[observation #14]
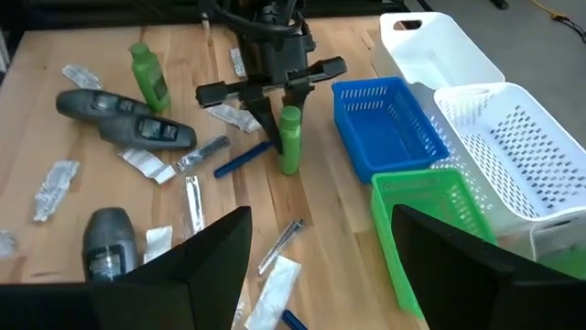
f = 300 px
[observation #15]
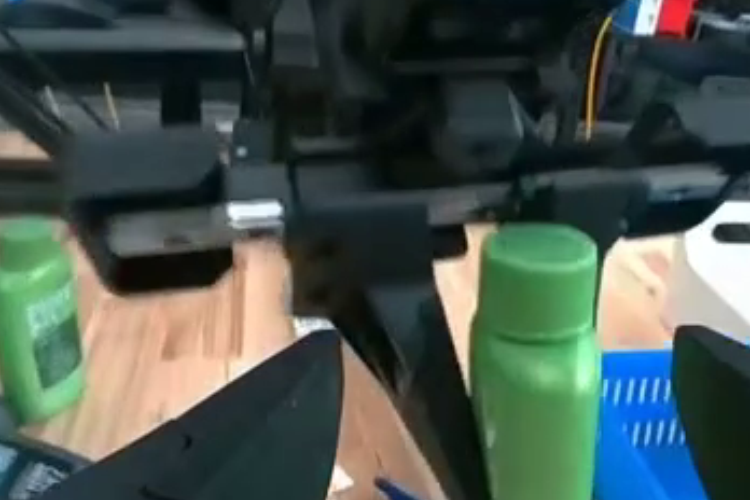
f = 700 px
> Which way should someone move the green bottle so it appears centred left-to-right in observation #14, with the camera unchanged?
right
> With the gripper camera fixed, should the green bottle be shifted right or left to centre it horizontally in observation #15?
left
